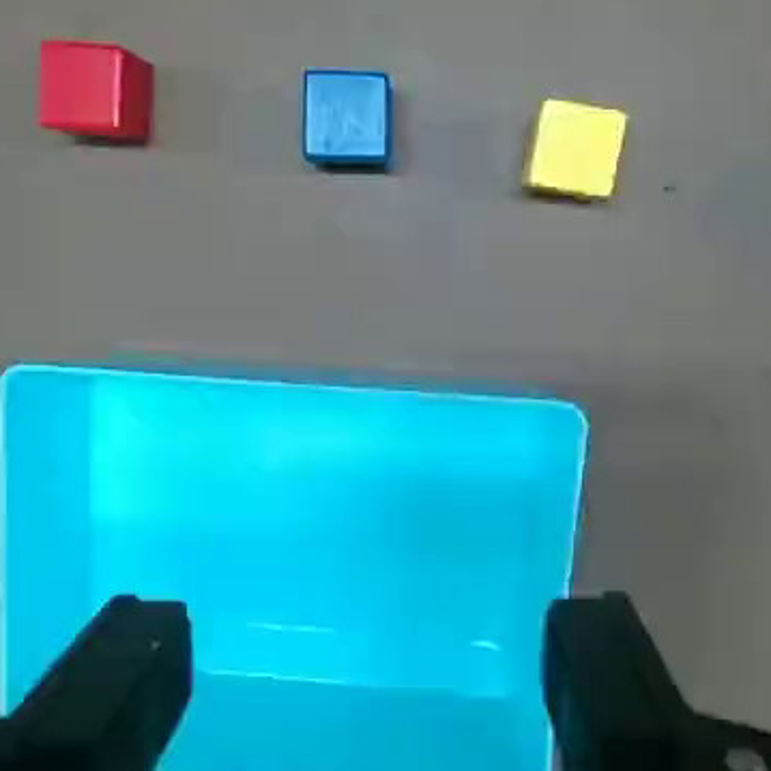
Does the red block at 97,84 span more than 11 centimeters in width? (Y/N)
Answer:
N
Where is the blue block at 344,99 relative to the red block at 97,84 in the image, left or right?
Answer:
right
The blue block at 344,99 wider than 3 centimeters? (Y/N)
Answer:
Y
